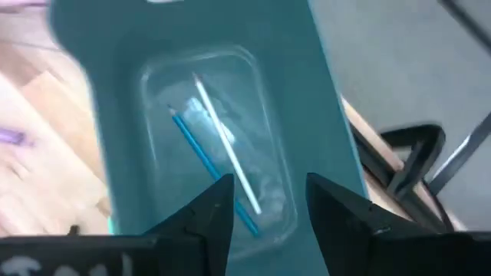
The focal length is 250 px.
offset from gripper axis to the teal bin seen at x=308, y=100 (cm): 4.3 to the right and 1.2 up
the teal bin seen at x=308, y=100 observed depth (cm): 21.7
